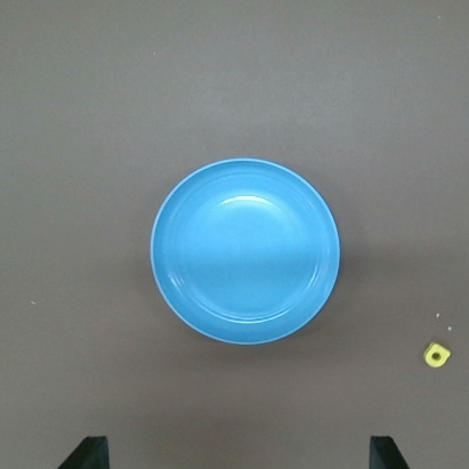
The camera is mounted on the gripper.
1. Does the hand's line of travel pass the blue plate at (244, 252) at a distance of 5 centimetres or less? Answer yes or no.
No.
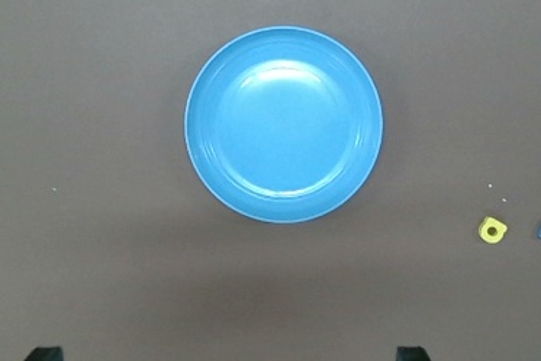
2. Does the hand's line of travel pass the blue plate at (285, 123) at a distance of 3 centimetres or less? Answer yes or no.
No.
